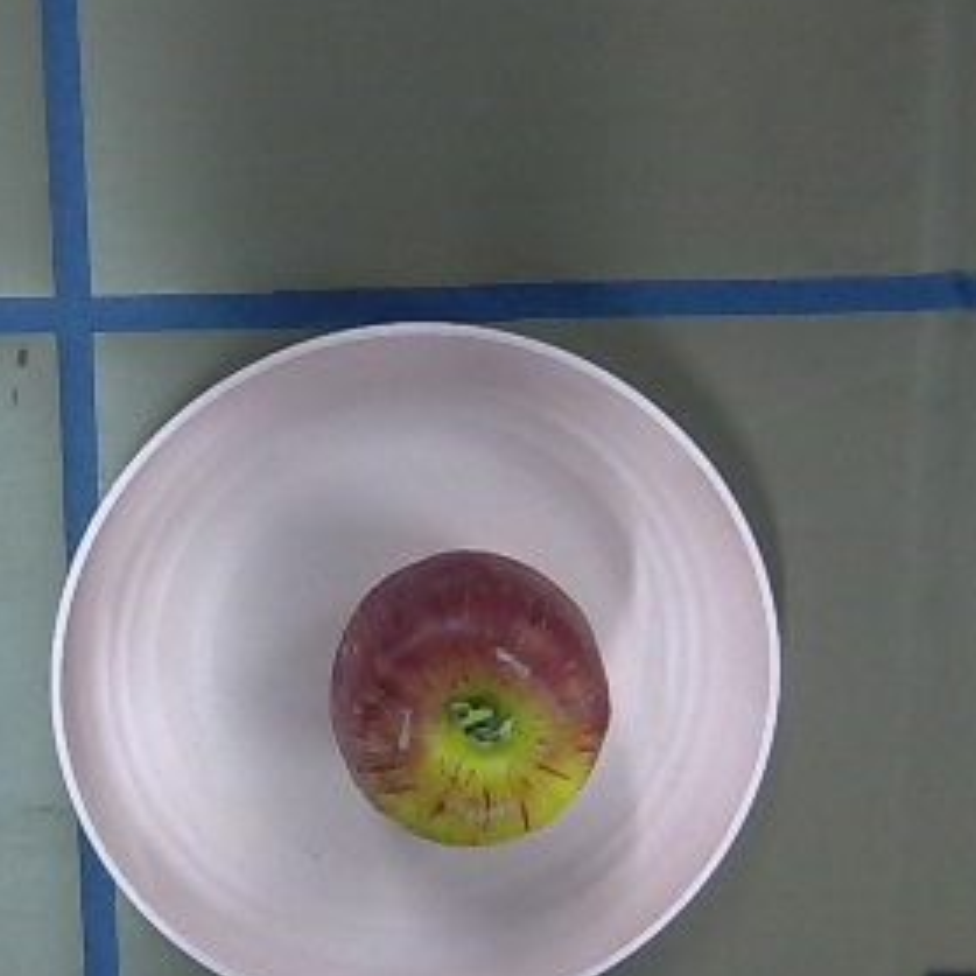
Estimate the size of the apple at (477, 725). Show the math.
Real span: about 7.4 cm
Opposite edges: (422, 560), (515, 838)
Span in pixels = sqrt((515 - 422)^2 + (838 - 560)^2) = 293 px
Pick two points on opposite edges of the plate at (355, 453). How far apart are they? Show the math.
Real span: about 19.9 cm
Opposite edges: (54, 673), (778, 673)
Span in pixels = 778 - 54 = 724 px
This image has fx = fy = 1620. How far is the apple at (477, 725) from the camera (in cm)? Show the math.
Distance from the camera = focal length * real span / span in pixels = 1620 * 7.4 / 293 = 40.9 cm
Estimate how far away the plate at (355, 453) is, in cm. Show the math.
Distance from the camera = focal length * real span / span in pixels = 1620 * 19.9 / 724 = 44.5 cm
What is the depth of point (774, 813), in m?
0.480
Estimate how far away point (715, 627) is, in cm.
45.3
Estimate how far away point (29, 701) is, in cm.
47.0
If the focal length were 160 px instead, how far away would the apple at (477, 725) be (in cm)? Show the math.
Distance from the camera = focal length * real span / span in pixels = 160 * 7.4 / 293 = 4.0 cm
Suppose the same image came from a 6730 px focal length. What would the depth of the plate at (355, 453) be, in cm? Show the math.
Distance from the camera = focal length * real span / span in pixels = 6730 * 19.9 / 724 = 185.0 cm
